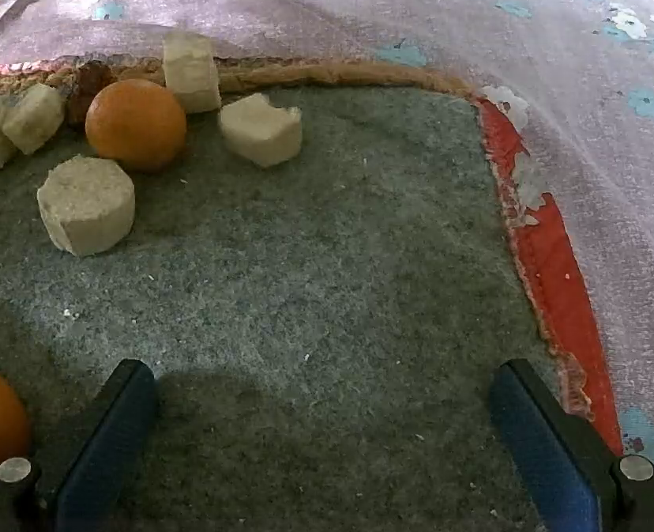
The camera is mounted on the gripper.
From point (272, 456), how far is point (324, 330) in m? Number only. 0.03
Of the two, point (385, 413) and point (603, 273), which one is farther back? point (603, 273)
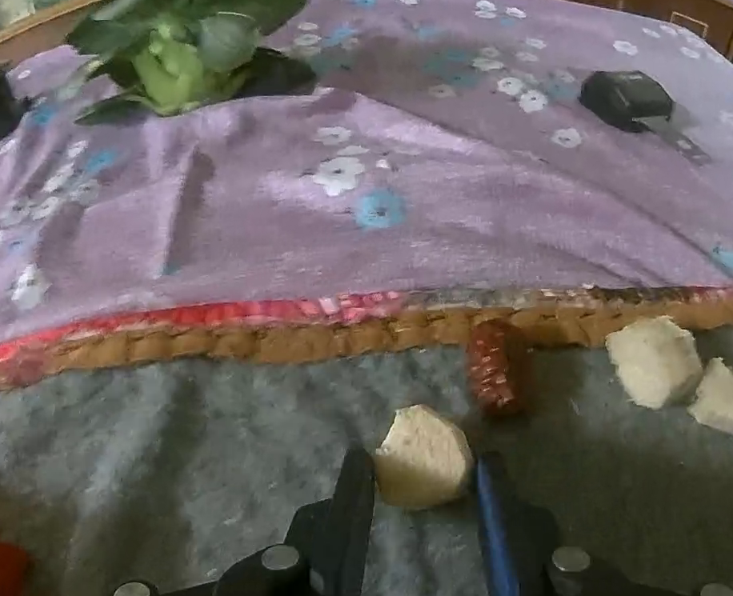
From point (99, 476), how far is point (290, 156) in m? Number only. 0.17
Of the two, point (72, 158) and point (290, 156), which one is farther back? point (72, 158)
